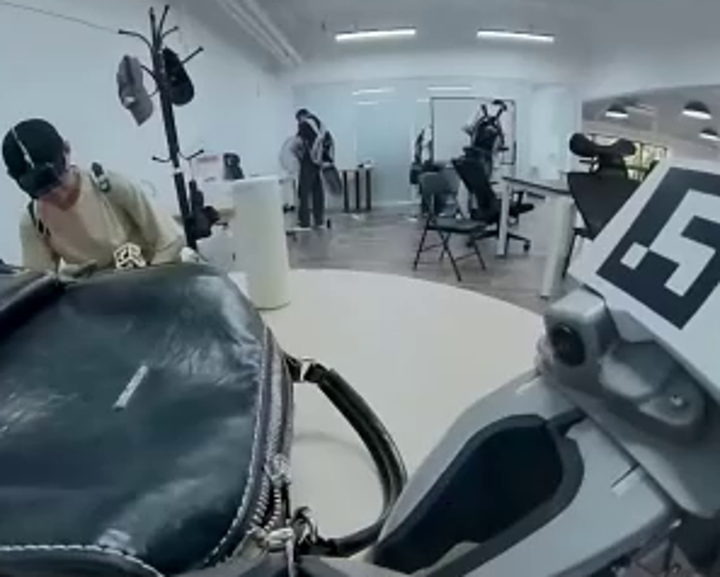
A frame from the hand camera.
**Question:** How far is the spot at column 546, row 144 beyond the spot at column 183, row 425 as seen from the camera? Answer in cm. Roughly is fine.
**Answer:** 471 cm.

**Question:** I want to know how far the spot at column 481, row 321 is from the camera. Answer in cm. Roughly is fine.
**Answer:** 45 cm.

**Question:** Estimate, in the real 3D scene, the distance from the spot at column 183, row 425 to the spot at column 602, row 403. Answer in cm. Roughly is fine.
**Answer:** 17 cm.

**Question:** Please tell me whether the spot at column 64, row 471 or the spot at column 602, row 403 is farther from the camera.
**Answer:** The spot at column 602, row 403.

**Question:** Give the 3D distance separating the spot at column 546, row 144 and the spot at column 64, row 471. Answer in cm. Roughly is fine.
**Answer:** 578 cm.

